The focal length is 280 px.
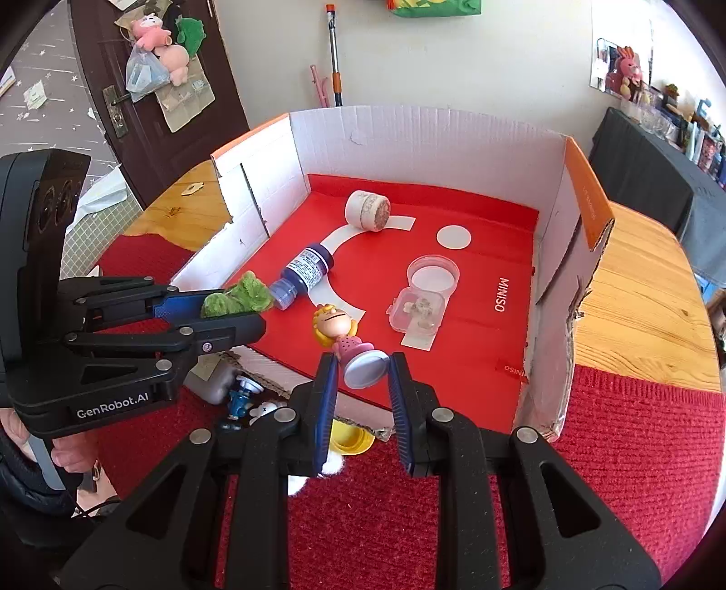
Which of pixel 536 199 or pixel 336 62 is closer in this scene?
pixel 536 199

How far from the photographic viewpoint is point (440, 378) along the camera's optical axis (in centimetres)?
16.2

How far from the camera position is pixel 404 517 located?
118mm

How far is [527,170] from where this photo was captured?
0.639 ft

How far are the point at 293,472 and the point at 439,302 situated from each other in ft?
0.525

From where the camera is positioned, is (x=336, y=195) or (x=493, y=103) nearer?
(x=336, y=195)

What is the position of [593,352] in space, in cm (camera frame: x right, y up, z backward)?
(18.2, -4.9, -15.9)

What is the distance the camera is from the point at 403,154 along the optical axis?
0.247 meters

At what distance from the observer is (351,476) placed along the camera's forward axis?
0.138 meters

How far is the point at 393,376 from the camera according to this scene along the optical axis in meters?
0.098

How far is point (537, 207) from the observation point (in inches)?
8.32

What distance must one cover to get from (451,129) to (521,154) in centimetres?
6.5

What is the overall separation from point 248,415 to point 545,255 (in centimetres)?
26.3

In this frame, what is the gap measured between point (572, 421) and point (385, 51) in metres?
1.286

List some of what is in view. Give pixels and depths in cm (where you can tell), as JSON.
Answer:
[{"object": "desk", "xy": [635, 272]}, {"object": "yellow cap", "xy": [350, 438], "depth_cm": 14.4}, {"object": "clear plastic case", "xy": [418, 313]}, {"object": "round lid", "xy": [432, 276], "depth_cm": 21.7}]

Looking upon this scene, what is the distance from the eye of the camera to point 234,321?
0.440ft

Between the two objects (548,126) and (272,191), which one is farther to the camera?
(548,126)

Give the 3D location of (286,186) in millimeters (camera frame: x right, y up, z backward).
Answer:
(-83, 115, -291)
